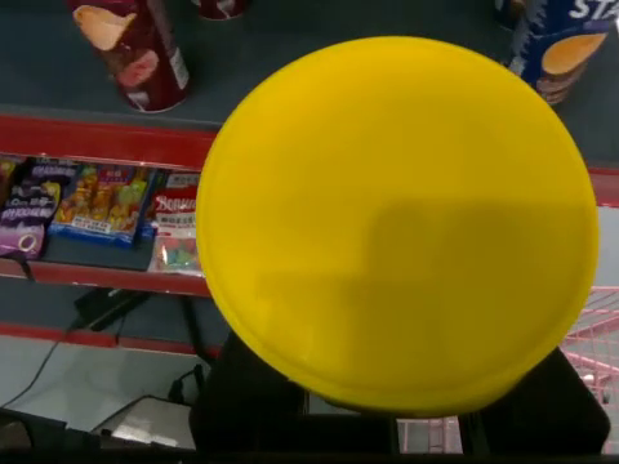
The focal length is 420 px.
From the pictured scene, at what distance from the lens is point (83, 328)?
3.858ft

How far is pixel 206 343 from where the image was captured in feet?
3.815

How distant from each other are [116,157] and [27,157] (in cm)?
63.6

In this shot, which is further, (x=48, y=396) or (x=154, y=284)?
(x=48, y=396)

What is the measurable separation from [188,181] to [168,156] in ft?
1.453

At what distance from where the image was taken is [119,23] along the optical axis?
1.113 ft

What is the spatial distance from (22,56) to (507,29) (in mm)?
534

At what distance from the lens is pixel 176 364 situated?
3.974 ft

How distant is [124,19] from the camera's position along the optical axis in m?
0.338

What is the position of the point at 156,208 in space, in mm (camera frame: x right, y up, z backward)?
(-287, 43, -832)

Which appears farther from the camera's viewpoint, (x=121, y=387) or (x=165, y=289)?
(x=121, y=387)

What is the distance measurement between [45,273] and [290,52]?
68.0cm

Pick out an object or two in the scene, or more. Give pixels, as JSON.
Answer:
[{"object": "held can", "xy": [397, 227]}]

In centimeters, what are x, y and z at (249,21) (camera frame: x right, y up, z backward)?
(-6.7, 24.0, -49.3)

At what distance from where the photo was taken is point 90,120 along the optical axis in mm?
428

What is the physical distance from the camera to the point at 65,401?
121.8 cm

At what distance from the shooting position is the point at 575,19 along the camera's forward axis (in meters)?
0.308

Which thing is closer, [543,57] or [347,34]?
[543,57]
